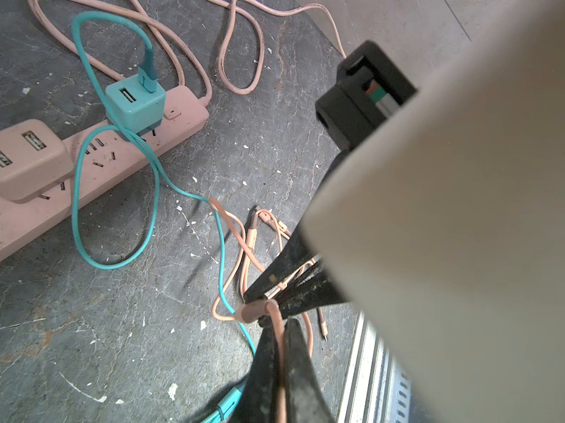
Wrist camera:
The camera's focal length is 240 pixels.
how much behind the spot at [117, 157] is the spot at [285, 69]
Measure in inches. -> Close to 8 inches.
Next: the spot at [46, 323] or the spot at [176, 78], which is closer to the camera? -> The spot at [46, 323] is closest.
What distance separates the spot at [105, 251] from the spot at [176, 78] in inches? -> I'd say 8 inches.
Seen from the camera, which is farther off, the spot at [217, 241] or the spot at [105, 251]? -> The more distant is the spot at [217, 241].
